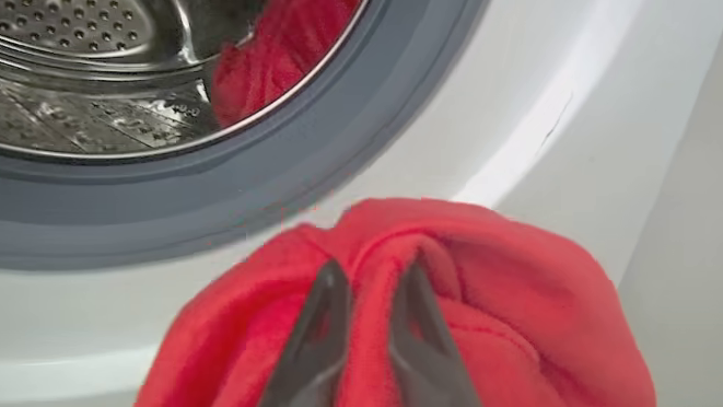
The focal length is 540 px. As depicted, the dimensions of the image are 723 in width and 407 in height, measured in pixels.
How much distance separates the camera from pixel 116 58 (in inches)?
23.87

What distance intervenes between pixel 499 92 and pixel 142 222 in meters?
0.202

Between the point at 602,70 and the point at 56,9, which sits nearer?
the point at 602,70

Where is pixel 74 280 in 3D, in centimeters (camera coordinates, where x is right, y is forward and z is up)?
(-15.1, 28.6, -4.1)

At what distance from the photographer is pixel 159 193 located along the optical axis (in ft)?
0.978

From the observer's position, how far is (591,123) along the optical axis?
310 mm

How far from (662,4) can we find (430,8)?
0.401ft

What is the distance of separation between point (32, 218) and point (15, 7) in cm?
39.8

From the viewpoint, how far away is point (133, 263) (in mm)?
291

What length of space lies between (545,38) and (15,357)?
338mm

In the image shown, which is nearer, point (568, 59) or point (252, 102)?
point (568, 59)

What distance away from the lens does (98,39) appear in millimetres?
590

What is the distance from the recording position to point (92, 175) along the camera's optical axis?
302 millimetres

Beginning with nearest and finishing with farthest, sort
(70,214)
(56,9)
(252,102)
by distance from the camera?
(70,214)
(252,102)
(56,9)

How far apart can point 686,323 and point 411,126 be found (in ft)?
1.477

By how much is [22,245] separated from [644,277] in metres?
0.604

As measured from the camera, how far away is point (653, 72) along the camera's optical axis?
302 mm

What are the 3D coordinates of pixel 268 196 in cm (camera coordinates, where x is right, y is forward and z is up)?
(-5.0, 29.1, 0.3)

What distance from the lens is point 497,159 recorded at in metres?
0.323

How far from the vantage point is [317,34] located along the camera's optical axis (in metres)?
0.385

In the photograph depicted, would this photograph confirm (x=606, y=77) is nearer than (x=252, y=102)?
Yes

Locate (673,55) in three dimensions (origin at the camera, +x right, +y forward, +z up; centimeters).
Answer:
(17.4, 29.9, 8.3)

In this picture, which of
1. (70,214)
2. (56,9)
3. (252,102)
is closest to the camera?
(70,214)
